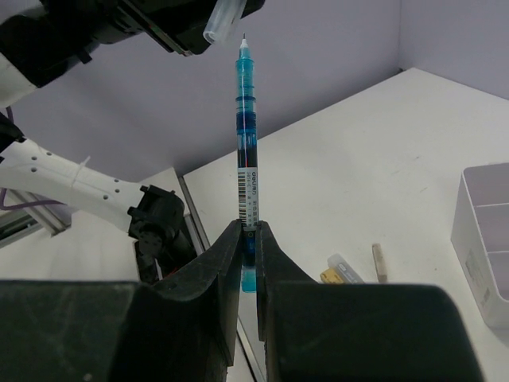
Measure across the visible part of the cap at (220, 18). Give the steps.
True size ≈ 1.4 cm
Endpoints: (211, 14), (235, 25)
Size in pixels = √((235 − 211)² + (25 − 14)²) = 26 px
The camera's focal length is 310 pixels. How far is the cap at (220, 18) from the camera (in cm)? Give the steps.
Depth = focal length × true size / size in pixels = 310 × 1.4 / 26 = 16.7 cm
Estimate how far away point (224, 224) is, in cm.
61.7
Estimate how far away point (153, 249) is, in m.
0.494
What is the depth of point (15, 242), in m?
0.757
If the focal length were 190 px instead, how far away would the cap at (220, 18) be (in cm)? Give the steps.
Depth = focal length × true size / size in pixels = 190 × 1.4 / 26 = 10.2 cm
